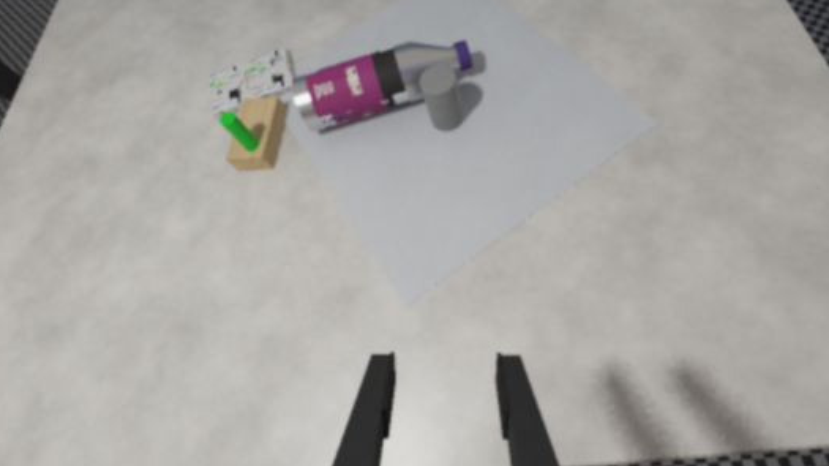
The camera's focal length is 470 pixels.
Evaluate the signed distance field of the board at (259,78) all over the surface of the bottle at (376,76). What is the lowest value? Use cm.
3.4
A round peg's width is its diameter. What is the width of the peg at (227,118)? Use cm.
1.6
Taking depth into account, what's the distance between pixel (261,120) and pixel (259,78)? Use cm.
8.7
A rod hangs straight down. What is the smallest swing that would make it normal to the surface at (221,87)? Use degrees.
1
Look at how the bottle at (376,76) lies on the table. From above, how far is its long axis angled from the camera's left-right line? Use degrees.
13
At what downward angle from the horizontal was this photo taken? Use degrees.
64
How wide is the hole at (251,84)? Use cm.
3.2
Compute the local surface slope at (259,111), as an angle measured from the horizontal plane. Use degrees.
0
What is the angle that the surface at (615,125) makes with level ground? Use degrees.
0
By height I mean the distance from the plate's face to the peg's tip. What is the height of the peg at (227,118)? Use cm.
4.8
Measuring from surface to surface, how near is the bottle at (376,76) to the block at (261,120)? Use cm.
3.0
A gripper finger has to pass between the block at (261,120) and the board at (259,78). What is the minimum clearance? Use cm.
1.1
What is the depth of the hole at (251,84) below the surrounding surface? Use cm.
0.4
